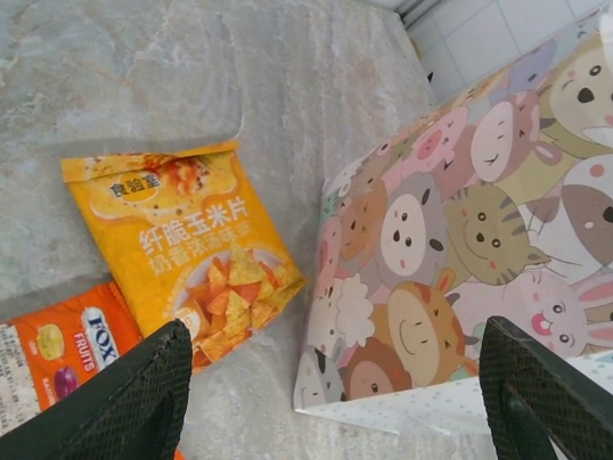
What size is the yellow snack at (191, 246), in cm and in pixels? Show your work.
Real span ≈ 14.2 cm
Edge pixels: (145, 153), (240, 343)
Apparent span = √((240 - 145)² + (343 - 153)²) = 212 px
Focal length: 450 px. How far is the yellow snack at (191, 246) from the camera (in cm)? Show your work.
Distance from the camera = focal length × real span / apparent span = 450 × 14.2 / 212 = 30.1 cm
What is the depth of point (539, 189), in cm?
20.5
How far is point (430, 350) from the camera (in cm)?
23.8
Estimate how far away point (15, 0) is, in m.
0.305
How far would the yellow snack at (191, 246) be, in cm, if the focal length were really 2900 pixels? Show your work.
Distance from the camera = focal length × real span / apparent span = 2900 × 14.2 / 212 = 194.2 cm
